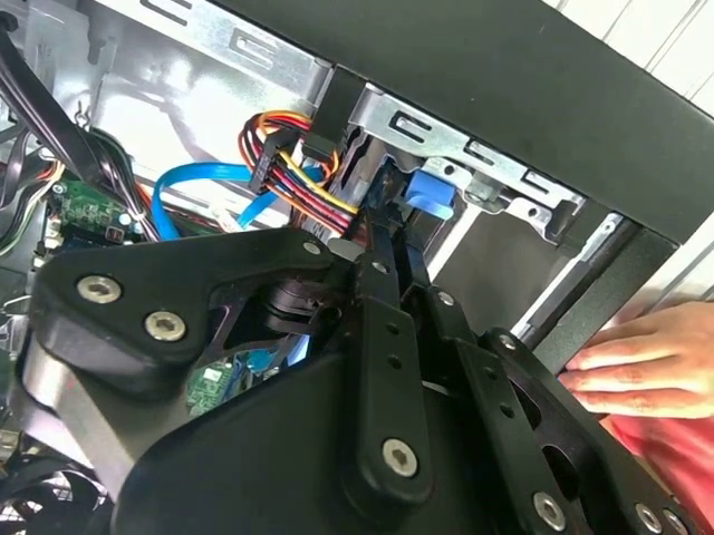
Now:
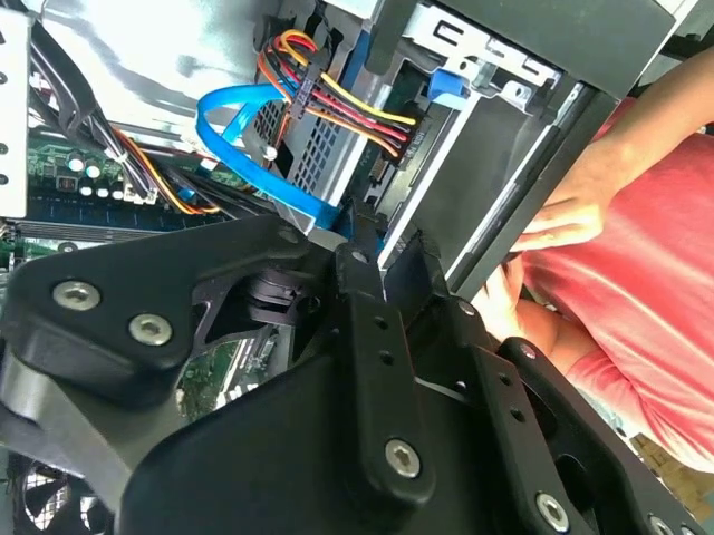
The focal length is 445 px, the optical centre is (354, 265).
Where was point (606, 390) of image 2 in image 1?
out of view
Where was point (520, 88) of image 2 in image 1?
[534, 208]
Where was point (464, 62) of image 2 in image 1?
[450, 166]
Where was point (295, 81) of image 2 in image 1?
[256, 162]
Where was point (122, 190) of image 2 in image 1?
hidden
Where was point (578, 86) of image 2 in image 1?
[614, 217]
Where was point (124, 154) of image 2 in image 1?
[143, 212]
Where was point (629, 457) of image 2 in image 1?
on the gripper
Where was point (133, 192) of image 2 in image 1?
hidden
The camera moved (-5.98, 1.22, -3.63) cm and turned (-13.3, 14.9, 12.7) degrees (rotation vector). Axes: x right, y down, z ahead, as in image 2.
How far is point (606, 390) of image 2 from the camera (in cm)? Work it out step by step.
Same point in image 1: out of view, so can't triangulate
Depth by eye ≈ 72.2 cm
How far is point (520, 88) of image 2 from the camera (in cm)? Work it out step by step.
Same point in image 1: (534, 208)
Lens distortion: small
Without the rotation = (534, 208) rotated by (13.3, -14.9, -12.7) degrees = (389, 79)
Disparity in x = 389 − 520 = -131 px
Pixels from centre = 389 − 354 = 35 px
Depth = (focal length × move right − pixels from centre × move ahead) / disparity = (445 × (-5.98) − 35 × (-3.63)) / (-131) = (-2661.1 − (-127.05)) / (-131) = -2534.05 / (-131) = 19.3 cm
